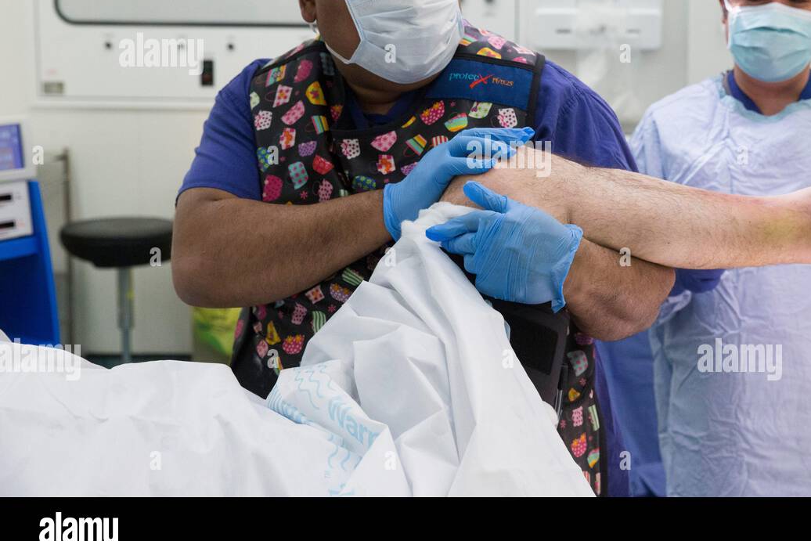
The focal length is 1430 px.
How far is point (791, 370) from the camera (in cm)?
227.1
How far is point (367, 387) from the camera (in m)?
1.456
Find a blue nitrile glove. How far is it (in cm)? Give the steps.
Location: (512, 247)
Endpoints: (451, 218), (565, 278)
Size in pixels = sqrt((565 - 451)**2 + (278 - 218)**2) = 129 px
True size ~ 13.9 cm
Depth = focal length * true size / size in pixels = 1430 * 13.9 / 129 = 154.1 cm
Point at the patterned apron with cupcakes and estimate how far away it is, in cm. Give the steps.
Location: (373, 161)
Endpoints: (312, 39), (597, 492)
Size in pixels = sqrt((597 - 312)**2 + (492 - 39)**2) = 535 px
True size ~ 68.9 cm
Depth = focal length * true size / size in pixels = 1430 * 68.9 / 535 = 184.2 cm
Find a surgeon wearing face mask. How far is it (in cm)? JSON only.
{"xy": [397, 154], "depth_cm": 182.2}
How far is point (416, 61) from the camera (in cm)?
183.8
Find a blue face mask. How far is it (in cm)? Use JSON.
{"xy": [772, 39], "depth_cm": 229.7}
